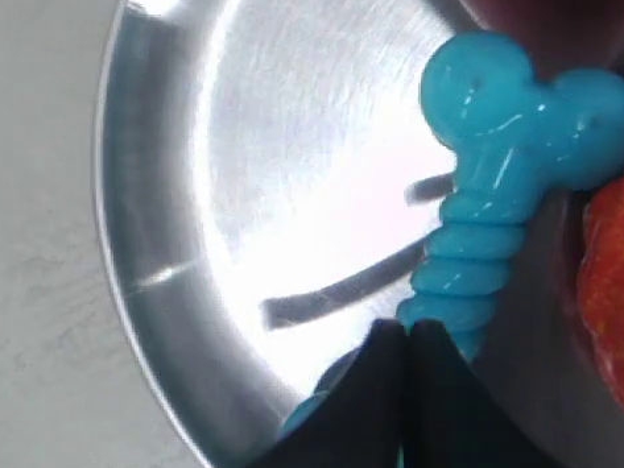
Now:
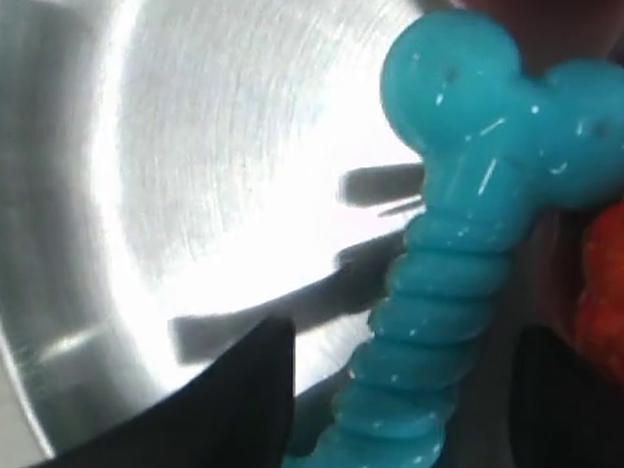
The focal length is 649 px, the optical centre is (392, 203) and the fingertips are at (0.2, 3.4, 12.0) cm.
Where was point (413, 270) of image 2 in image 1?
[446, 237]
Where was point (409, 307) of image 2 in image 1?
[443, 267]
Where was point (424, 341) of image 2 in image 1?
[455, 293]
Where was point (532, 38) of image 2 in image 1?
[545, 53]
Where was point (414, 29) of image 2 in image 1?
[447, 47]
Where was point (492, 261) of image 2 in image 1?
[510, 230]
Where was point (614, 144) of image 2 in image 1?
[607, 135]
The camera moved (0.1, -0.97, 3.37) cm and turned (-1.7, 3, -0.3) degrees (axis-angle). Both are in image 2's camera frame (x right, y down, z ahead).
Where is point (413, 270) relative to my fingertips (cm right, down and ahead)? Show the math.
Match in image 1: (446, 237)
Lens distortion: small
Without the rotation = (446, 237) rotated by (1.7, -3, 0.3) degrees = (412, 218)
Shift in y = 218 - 270 = -52 px
Pixels from centre = 218 - 203 = 15 px
Depth = (focal length · move down - pixels from centre · move ahead) / shift = (649 · (-0.97) - 15 · 3.37) / (-52) = (-629.53 - 50.55) / (-52) = -680.08 / (-52) = 13.1 cm
Right of the camera = (x - centre x) · depth / focal length = (413 - 392) · 13.1 / 649 = 0.4 cm
Down from the camera = (y - centre y) · depth / focal length = (270 - 203) · 13.1 / 649 = 1.4 cm
From the fingertips = (right, down, depth) - fingertips = (0.4, 1.4, 13.1) - (0.2, 3.4, 12.0) = (0.2, -2.0, 1.1) cm
If I closed now, would that point be between the fingertips? no
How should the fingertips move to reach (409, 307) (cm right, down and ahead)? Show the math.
Match in image 1: (443, 267)
Lens distortion: small
Without the rotation = (443, 267) rotated by (1.7, -3, 0.3) degrees = (409, 248)
Shift in y = 248 - 307 = -59 px
Pixels from centre = 248 - 203 = 45 px
Depth = (focal length · move down - pixels from centre · move ahead) / shift = (649 · (-0.97) - 45 · 3.37) / (-59) = (-629.53 - 151.65) / (-59) = -781.18 / (-59) = 13.2 cm
Right of the camera = (x - centre x) · depth / focal length = (409 - 392) · 13.2 / 649 = 0.3 cm
Down from the camera = (y - centre y) · depth / focal length = (307 - 203) · 13.2 / 649 = 2.1 cm
From the fingertips = (right, down, depth) - fingertips = (0.3, 2.1, 13.2) - (0.2, 3.4, 12.0) = (0.1, -1.3, 1.2) cm
If I closed now, would that point be between the fingertips? no
